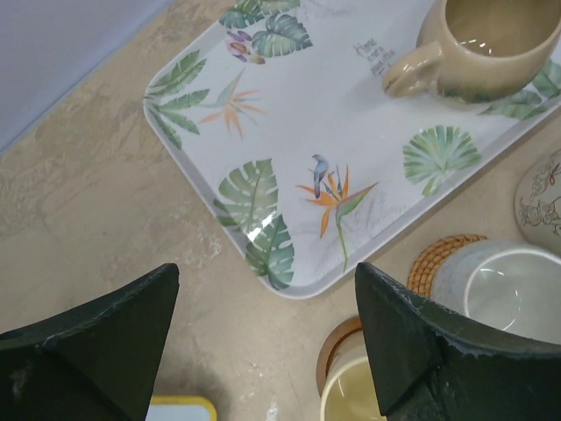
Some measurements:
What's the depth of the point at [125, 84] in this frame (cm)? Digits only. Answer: 42
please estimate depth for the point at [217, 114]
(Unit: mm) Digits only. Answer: 382
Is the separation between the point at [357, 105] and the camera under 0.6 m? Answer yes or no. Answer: Yes
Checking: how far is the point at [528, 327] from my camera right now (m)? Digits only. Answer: 0.29
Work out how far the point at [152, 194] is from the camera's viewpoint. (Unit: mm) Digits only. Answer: 388
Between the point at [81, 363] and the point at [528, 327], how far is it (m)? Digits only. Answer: 0.34
